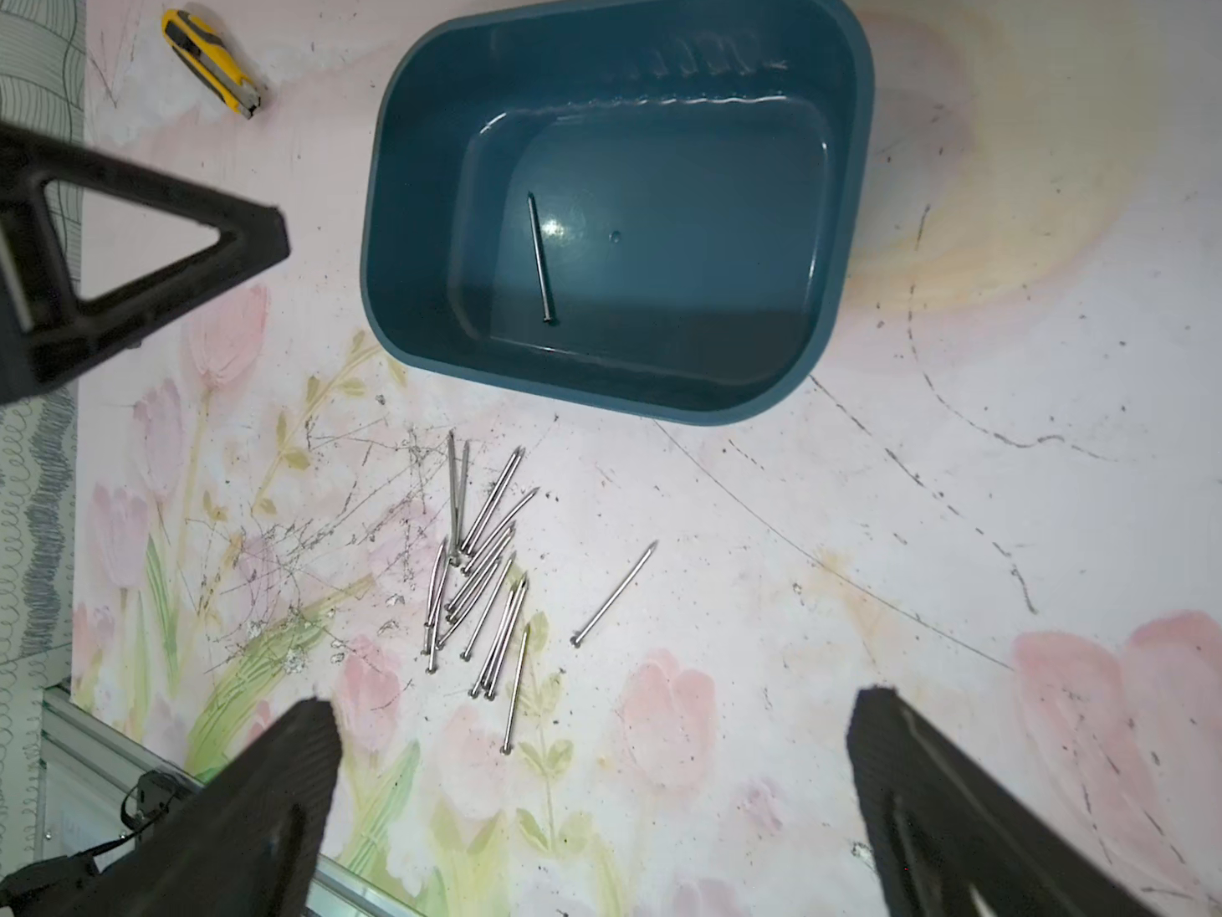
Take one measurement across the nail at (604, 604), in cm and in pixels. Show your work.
Real size ~ 7.5 cm
Edge pixels: (573, 644), (656, 541)
Apparent size = sqrt((656 - 573)**2 + (644 - 541)**2) = 132 px
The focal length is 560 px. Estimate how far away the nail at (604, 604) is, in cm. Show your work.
Depth = focal length * real size / apparent size = 560 * 7.5 / 132 = 31.8 cm
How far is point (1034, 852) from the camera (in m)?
0.063
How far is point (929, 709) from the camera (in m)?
0.246
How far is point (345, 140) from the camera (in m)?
0.411
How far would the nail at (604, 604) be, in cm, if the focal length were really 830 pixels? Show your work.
Depth = focal length * real size / apparent size = 830 * 7.5 / 132 = 47.2 cm
